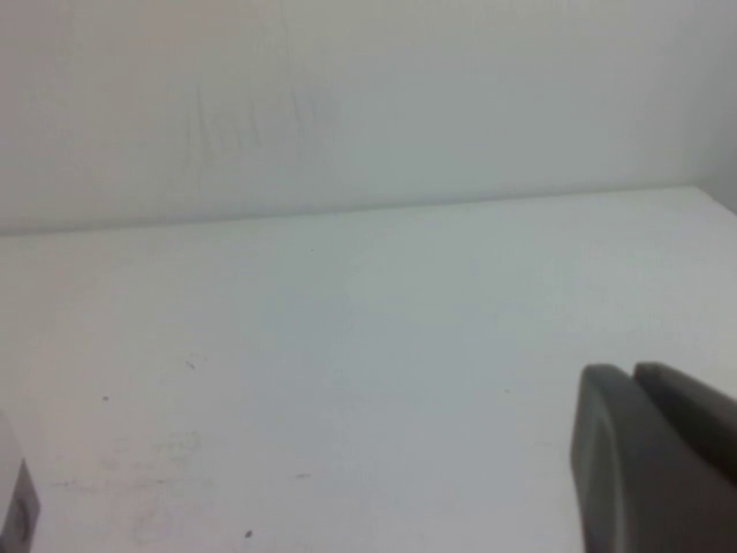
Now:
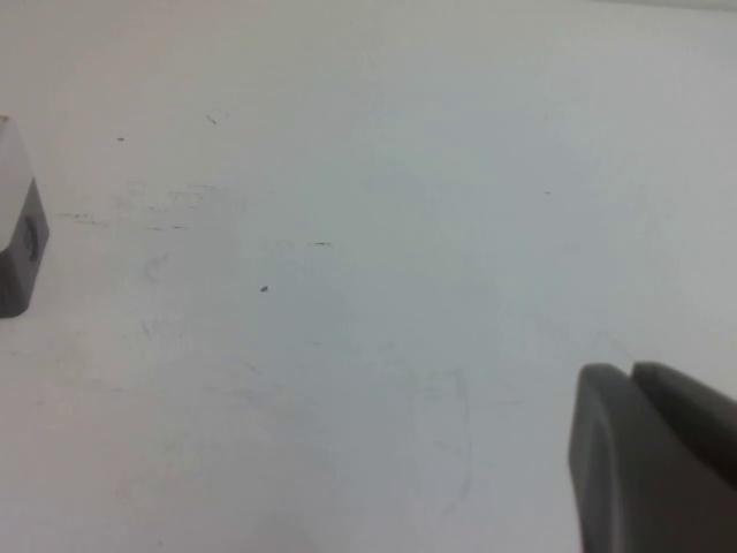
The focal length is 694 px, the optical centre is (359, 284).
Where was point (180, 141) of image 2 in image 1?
[161, 390]
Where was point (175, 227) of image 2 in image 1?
[160, 481]
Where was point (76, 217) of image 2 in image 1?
[65, 485]
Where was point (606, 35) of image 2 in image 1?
[539, 229]
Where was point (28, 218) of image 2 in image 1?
[19, 500]
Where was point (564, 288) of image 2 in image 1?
[537, 489]
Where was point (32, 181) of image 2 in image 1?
[22, 462]
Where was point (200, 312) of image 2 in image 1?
out of view
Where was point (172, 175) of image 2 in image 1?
[155, 427]
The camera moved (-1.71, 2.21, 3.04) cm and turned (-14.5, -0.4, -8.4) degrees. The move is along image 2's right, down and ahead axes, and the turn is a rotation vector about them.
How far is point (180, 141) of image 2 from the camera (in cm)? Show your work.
Match in image 1: (161, 390)
Lens distortion: small
With the camera's turn undone = (161, 390) rotated by (14.5, 0.4, 8.4) degrees = (166, 184)
Shift in y = 184 − 141 = 43 px
Pixels from centre = 184 − 284 = -100 px
Depth = (focal length × move down − pixels from centre × move ahead) ÷ shift = (694 × 2.21 − (-100) × 3.04) ÷ 43 = (1533.74 − (-304)) ÷ 43 = 1837.74 ÷ 43 = 42.7 cm
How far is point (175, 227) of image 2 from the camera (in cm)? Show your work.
Match in image 1: (160, 481)
Lens distortion: small
With the camera's turn undone = (160, 481) rotated by (14.5, 0.4, 8.4) degrees = (159, 271)
Shift in y = 271 − 227 = 44 px
Pixels from centre = 271 − 284 = -13 px
Depth = (focal length × move down − pixels from centre × move ahead) ÷ shift = (694 × 2.21 − (-13) × 3.04) ÷ 44 = (1533.74 − (-39.52)) ÷ 44 = 1573.26 ÷ 44 = 35.8 cm
